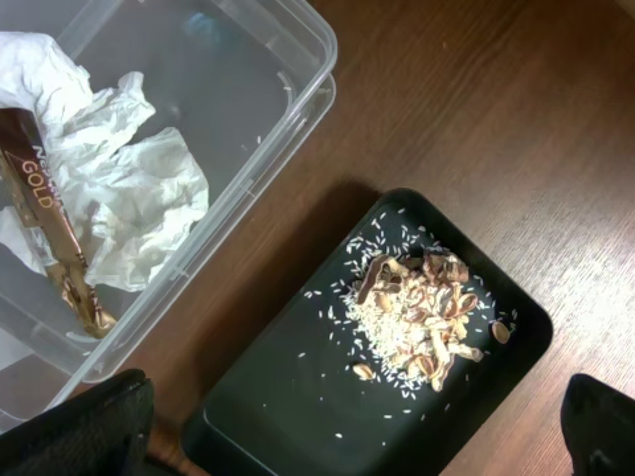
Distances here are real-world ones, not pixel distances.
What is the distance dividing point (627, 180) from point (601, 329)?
0.142m

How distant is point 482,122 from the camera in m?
0.367

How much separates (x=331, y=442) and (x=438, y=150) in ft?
0.895

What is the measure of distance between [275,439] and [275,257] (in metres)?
0.158

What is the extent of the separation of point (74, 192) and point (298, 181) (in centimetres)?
16.8

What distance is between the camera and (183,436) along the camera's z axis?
1.162 feet

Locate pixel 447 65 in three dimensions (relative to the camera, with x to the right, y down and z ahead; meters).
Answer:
(0.114, -0.150, 0.364)

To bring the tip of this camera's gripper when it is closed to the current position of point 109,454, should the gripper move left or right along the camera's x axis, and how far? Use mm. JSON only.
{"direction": "left", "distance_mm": 47}

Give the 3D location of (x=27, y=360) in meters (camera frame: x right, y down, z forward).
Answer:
(-0.214, 0.091, 0.337)

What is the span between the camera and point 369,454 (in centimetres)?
37.8

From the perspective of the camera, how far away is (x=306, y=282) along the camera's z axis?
36.1 cm

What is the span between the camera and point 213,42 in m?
0.359

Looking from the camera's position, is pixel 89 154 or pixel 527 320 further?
pixel 527 320

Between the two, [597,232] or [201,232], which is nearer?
[201,232]

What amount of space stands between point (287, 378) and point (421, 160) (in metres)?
0.221

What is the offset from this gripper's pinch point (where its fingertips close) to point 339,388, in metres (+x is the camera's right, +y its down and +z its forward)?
(0.012, 0.096, 0.279)

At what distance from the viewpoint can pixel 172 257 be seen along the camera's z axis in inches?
11.58

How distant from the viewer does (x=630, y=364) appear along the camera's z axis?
0.381m

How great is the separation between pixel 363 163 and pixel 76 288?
242 millimetres

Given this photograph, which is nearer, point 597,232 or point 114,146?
point 114,146

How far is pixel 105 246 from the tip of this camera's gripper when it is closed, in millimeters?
274

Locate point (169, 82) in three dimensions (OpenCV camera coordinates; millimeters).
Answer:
(-120, -127, 361)

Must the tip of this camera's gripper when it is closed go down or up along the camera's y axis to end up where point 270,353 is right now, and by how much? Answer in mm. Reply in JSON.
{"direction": "down", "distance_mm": 64}

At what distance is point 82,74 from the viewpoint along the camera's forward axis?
1.046 feet

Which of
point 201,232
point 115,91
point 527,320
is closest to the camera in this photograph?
point 201,232

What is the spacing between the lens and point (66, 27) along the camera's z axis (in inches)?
14.12

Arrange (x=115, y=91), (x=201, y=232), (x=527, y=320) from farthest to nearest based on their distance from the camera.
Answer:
(x=527, y=320)
(x=115, y=91)
(x=201, y=232)
